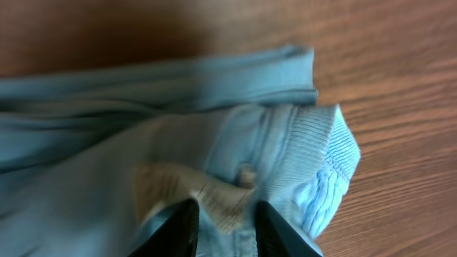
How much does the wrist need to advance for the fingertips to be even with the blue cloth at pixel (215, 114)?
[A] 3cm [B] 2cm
[A]
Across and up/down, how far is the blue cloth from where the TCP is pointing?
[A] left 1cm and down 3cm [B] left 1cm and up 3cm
[B]
